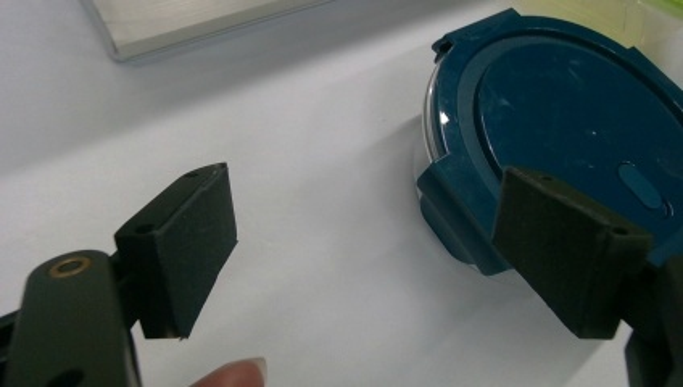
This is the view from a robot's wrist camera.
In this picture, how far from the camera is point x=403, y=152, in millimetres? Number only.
221

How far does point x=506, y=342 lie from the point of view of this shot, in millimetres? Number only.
184

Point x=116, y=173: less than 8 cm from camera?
Nope

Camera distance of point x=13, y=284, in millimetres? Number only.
154

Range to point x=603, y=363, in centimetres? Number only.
18.9

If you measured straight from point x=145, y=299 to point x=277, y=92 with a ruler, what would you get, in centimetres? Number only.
17.2

